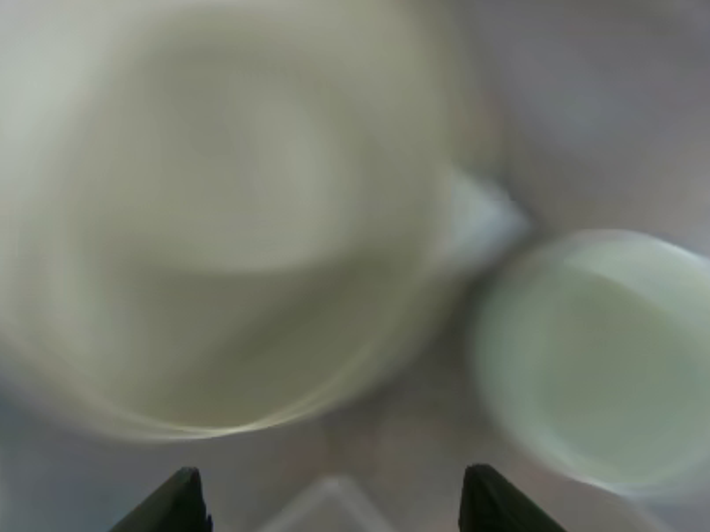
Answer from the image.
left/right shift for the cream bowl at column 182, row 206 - Left 7.3 centimetres.
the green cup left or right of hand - Right.
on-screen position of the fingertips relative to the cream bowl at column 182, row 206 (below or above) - Below.
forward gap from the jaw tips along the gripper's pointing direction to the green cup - 16.6 centimetres.
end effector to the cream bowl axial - 18.3 centimetres.
